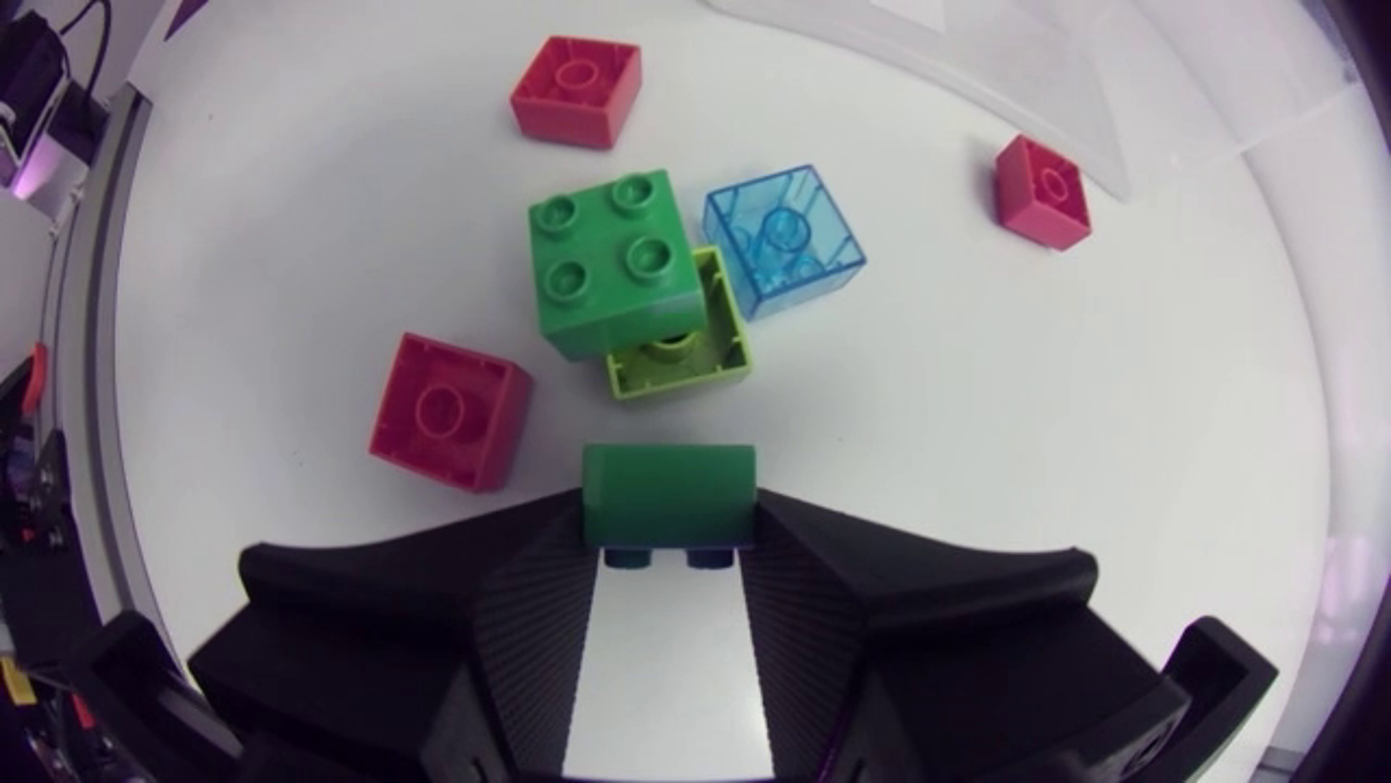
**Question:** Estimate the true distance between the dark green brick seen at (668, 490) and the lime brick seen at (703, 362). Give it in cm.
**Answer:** 3.3 centimeters.

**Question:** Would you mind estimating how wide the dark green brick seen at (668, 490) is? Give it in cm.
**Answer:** 2.1 centimeters.

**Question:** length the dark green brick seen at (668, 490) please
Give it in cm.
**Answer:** 3.4 centimeters.

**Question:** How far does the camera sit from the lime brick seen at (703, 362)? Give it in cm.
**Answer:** 11.5 centimeters.

